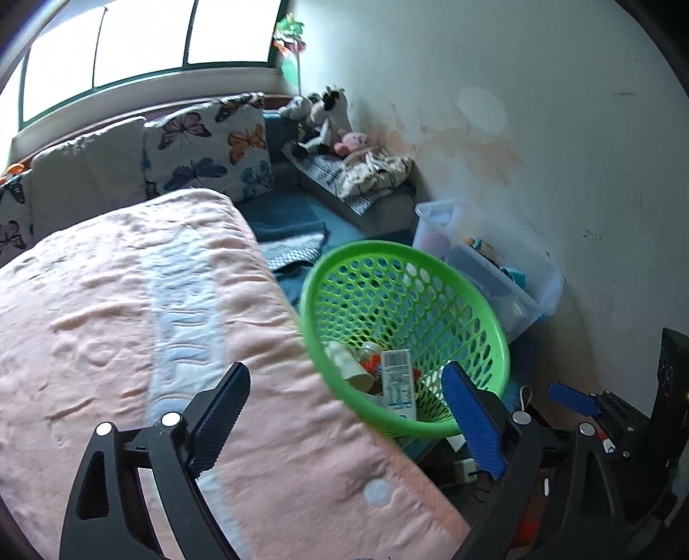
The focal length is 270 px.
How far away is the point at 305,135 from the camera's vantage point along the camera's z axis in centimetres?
114.7

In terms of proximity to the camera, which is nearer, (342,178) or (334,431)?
(334,431)

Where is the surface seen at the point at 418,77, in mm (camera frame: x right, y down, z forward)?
(296, -848, 756)

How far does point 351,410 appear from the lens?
205 millimetres

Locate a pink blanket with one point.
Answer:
[107, 309]

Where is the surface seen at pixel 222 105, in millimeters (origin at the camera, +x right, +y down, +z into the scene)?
(-503, -783, 814)

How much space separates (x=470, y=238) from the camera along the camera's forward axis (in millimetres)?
767

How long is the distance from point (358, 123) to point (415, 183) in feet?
1.459

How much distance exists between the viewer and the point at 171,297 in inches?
10.02

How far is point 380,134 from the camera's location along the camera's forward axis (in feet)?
3.351

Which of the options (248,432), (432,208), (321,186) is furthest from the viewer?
(321,186)

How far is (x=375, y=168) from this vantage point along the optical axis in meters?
0.882

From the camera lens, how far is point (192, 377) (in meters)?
0.198

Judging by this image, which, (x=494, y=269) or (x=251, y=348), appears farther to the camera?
(x=494, y=269)

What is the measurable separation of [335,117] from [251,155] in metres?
0.419

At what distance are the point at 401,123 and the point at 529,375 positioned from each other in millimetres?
1044

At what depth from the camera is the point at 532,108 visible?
0.501 m

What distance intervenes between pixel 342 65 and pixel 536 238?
1210 millimetres
